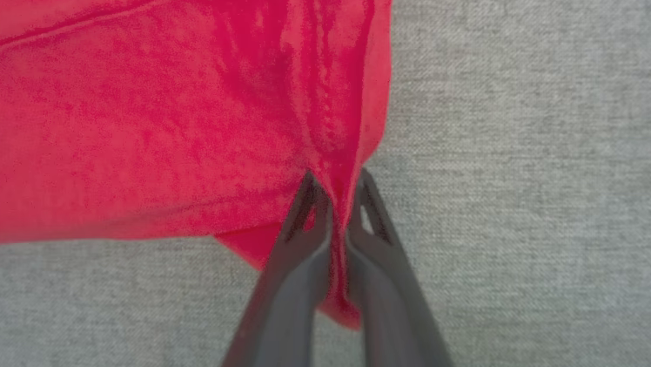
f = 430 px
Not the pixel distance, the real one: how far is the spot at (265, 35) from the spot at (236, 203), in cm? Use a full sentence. In the real scene, the spot at (265, 35) and the spot at (236, 203) are separated by 4.6 cm, point to point.
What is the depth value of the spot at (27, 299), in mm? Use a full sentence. The camera sees the spot at (27, 299) at a depth of 130 mm.
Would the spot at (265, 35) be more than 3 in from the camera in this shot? yes
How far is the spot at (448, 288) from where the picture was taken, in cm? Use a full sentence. Measured from the camera, the spot at (448, 288) is 12.0 cm away.
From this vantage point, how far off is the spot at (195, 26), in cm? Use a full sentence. The spot at (195, 26) has a depth from the camera of 11.0 cm.
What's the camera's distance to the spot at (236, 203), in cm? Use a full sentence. The spot at (236, 203) appears at a camera distance of 11.7 cm.
